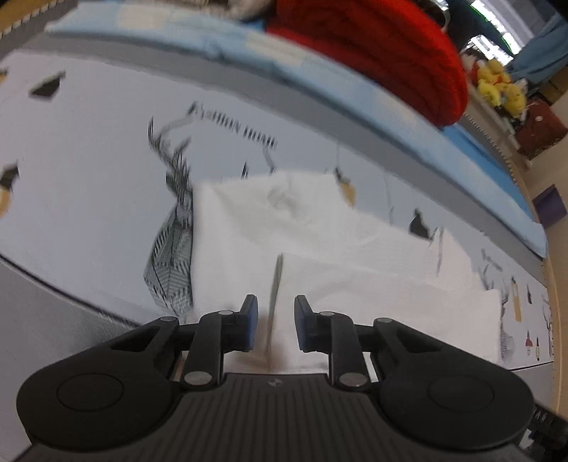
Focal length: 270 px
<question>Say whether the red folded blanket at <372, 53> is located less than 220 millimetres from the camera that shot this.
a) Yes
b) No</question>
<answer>b</answer>
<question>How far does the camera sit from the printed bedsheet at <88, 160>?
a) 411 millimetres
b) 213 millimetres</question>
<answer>b</answer>
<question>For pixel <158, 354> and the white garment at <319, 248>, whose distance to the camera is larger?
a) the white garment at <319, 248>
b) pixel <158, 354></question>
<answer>a</answer>
